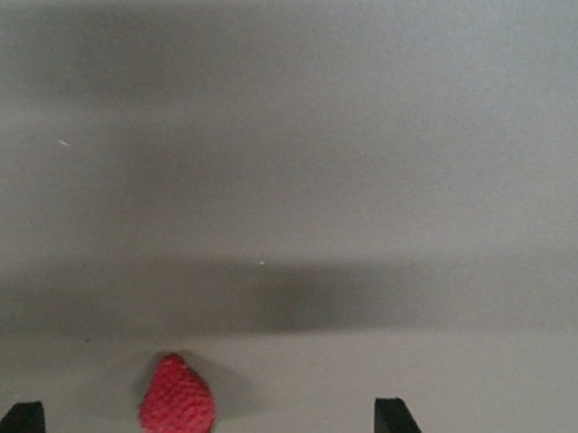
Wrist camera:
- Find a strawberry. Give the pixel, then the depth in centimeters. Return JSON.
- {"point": [177, 403], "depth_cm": 21.9}
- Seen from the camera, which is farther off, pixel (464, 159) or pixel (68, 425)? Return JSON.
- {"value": "pixel (68, 425)"}
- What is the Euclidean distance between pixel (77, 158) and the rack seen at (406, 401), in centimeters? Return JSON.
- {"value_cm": null}
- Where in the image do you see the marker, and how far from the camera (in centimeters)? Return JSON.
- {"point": null, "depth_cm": null}
